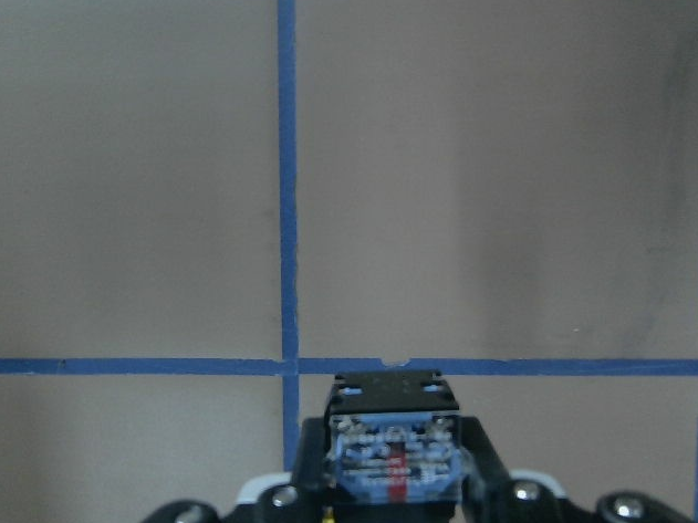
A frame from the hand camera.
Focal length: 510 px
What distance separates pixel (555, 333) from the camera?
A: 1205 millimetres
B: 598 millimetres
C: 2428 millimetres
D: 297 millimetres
D
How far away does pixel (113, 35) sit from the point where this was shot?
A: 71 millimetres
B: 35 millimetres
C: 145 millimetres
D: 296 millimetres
D
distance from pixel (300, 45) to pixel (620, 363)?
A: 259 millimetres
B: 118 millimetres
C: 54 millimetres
A
